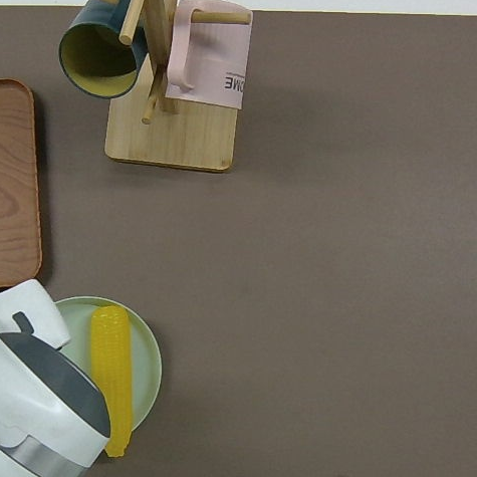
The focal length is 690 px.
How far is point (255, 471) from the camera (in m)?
0.839
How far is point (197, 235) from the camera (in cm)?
86.2
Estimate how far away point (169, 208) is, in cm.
87.1
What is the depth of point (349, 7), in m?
0.887
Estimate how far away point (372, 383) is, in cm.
84.8
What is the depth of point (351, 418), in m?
0.843
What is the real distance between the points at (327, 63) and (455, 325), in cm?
37.1
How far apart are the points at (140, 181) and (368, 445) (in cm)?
43.4
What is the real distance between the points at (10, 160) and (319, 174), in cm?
38.9
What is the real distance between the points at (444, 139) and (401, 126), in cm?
5.8
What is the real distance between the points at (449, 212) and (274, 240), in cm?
22.5
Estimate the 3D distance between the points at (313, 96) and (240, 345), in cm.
33.3
